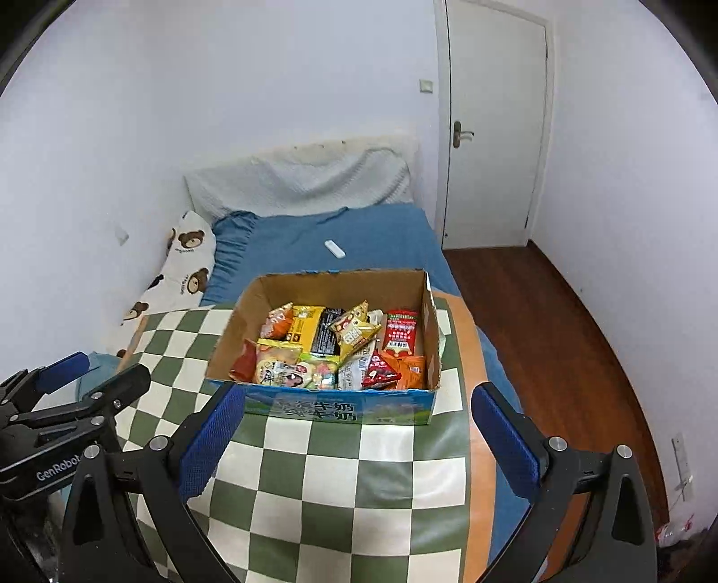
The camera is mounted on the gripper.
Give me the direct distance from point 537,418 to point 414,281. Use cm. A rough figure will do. 114 cm
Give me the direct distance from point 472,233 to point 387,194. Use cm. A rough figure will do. 81 cm
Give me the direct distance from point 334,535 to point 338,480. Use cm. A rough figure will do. 9 cm
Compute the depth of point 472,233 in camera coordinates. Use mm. 2001 mm
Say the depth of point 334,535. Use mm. 282 mm
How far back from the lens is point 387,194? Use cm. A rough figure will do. 164 cm
